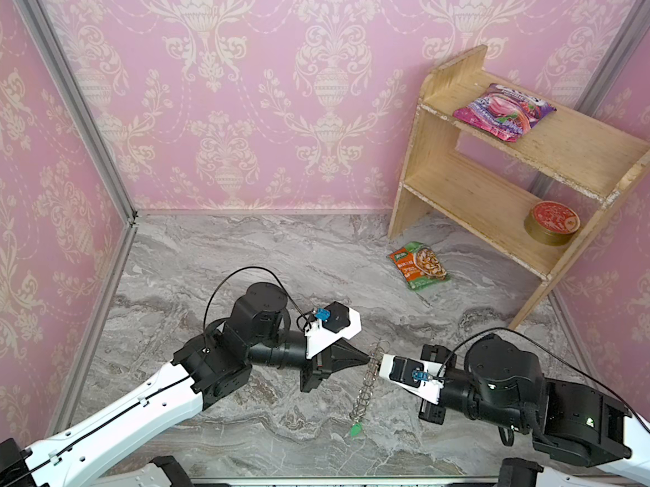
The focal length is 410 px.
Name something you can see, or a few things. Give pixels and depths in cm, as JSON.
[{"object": "wooden shelf", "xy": [543, 227], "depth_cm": 86.1}, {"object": "pink snack bag", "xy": [505, 112], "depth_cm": 76.7}, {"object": "red round tin", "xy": [552, 223], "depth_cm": 86.6}, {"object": "green orange snack packet", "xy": [420, 267], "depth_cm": 109.1}]
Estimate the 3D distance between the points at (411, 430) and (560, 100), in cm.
84.2
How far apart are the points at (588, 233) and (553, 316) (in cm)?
37.0
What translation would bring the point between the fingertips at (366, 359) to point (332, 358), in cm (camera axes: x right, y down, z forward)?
-5.7, -1.5, -5.0
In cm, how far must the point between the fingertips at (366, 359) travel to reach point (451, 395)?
14.2
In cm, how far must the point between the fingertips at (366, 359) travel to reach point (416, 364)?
14.5
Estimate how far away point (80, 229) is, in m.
1.024
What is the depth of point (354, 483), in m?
0.781
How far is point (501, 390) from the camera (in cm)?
45.6
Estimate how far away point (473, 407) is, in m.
0.517
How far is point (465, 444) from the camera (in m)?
0.822
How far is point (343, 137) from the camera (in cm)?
108.0
